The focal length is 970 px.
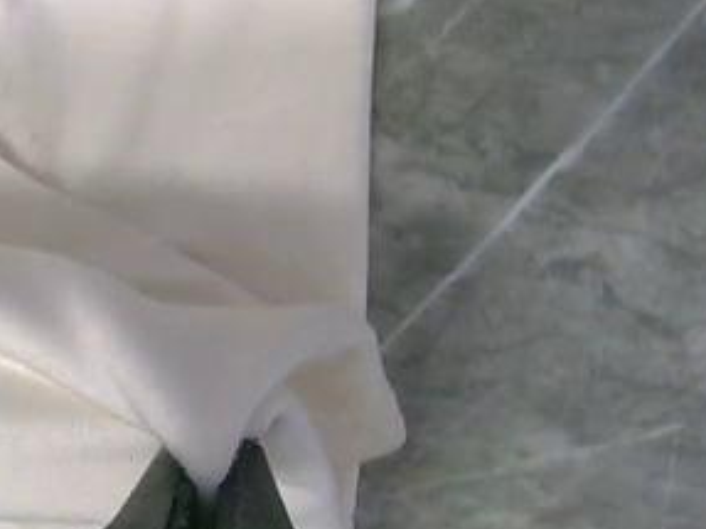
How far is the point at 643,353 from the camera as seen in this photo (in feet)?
0.93

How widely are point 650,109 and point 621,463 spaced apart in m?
0.11

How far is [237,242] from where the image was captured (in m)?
0.26

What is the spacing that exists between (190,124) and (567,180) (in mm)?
100

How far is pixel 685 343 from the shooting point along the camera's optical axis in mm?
283

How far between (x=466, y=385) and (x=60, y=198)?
0.13 metres

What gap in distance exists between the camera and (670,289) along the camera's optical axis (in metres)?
0.28

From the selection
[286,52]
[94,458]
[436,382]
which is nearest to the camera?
[94,458]

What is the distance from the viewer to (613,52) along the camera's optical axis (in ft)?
0.82

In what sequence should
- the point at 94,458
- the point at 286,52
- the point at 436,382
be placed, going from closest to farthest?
the point at 94,458 → the point at 286,52 → the point at 436,382

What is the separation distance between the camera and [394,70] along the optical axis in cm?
25.1

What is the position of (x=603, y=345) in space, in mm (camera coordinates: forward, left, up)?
(282, -70, -24)

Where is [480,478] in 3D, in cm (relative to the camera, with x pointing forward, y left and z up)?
(29.9, -3.9, -6.6)

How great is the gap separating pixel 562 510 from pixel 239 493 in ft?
0.69

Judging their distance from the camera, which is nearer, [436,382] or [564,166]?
[564,166]

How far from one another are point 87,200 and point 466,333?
0.11 metres

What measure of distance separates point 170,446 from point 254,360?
24mm

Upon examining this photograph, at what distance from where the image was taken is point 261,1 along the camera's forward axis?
0.24m

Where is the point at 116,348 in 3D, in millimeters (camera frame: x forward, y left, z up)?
(154, 39, -14)

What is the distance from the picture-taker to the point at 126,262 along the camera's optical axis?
251mm

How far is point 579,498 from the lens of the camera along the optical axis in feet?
0.99
